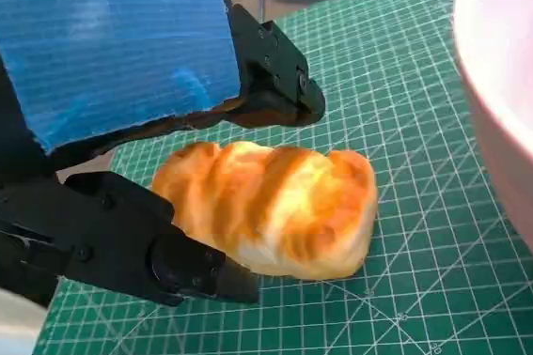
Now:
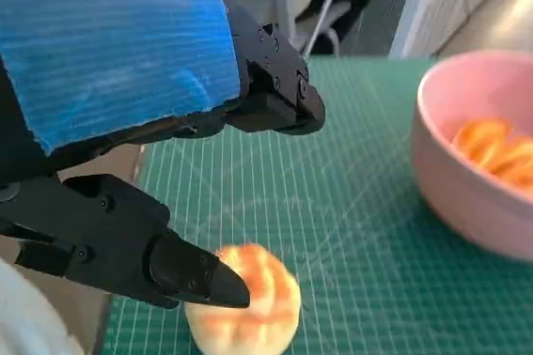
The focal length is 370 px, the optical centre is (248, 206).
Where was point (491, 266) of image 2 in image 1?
out of view
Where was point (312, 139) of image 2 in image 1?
[338, 128]
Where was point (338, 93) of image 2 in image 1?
[393, 33]
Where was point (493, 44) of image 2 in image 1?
out of view
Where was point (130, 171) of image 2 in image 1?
hidden
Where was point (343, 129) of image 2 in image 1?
[397, 95]
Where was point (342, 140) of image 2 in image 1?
[393, 117]
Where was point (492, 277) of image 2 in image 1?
out of view
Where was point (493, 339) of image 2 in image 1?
out of view
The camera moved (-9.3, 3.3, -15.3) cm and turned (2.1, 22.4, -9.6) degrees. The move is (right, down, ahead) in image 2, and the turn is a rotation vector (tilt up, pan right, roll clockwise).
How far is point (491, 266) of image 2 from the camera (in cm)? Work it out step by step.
In image 1: out of view, so can't triangulate
Depth by eye ≈ 28.4 cm
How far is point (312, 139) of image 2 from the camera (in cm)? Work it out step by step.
In image 1: (338, 128)
Lens distortion: small
Without the rotation = (338, 128) rotated by (-2.1, -22.4, 9.6) degrees = (202, 147)
Parallax in x = 202 − 312 = -110 px
Pixels from centre = 202 − 248 = -46 px
Depth = (focal length × move right − pixels from centre × move ahead) ÷ parallax = (370 × (-9.3) − (-46) × (-15.3)) ÷ (-110) = (-3441 − 703.8) ÷ (-110) = -4144.8 ÷ (-110) = 37.7 cm
